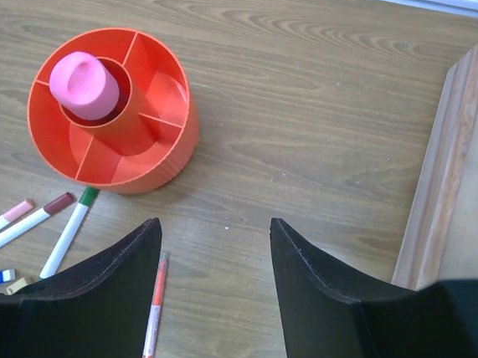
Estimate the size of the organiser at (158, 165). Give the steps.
Real span ≈ 15.4 cm
Opposite edges: (28, 111), (196, 111)
Span in the image = 196 - 28 = 168 px
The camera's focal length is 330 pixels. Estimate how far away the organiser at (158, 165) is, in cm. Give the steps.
Distance = focal length * real span / span in the image = 330 * 15.4 / 168 = 30.2 cm
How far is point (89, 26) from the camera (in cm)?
42.3
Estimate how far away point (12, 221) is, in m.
0.366
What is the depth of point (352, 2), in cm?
41.2
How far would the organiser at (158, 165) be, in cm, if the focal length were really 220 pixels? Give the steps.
Distance = focal length * real span / span in the image = 220 * 15.4 / 168 = 20.2 cm
